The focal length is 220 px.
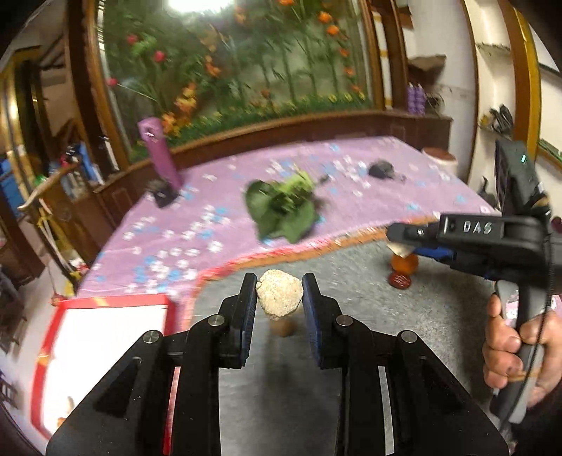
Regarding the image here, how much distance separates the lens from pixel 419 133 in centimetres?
116.5

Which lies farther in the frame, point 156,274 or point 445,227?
point 156,274

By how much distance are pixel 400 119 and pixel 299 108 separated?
709 millimetres

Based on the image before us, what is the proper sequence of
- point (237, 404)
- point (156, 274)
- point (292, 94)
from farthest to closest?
point (292, 94) → point (156, 274) → point (237, 404)

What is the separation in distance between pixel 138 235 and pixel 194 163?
978 mm

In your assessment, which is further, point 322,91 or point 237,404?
point 322,91

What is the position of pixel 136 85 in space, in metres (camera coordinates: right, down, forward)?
(-0.913, -0.924, 0.934)

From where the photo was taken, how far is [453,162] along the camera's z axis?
0.947m

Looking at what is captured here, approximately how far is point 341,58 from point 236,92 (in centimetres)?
74.3

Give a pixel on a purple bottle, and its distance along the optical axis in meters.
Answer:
[160,154], 0.504 meters

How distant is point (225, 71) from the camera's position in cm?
102.1

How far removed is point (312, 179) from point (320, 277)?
0.928ft

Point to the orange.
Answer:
[405,263]

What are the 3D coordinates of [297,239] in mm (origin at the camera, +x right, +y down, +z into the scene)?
(28, 15, 309)

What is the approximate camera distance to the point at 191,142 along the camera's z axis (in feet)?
3.967

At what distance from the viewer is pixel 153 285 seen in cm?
29.1

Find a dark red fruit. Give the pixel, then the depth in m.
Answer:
(399, 281), 0.211 m

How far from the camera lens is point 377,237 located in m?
0.280

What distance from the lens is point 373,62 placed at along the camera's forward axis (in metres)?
1.021

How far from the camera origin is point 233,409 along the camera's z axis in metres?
0.140

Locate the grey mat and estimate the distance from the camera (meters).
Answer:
(351, 288), 0.232 meters
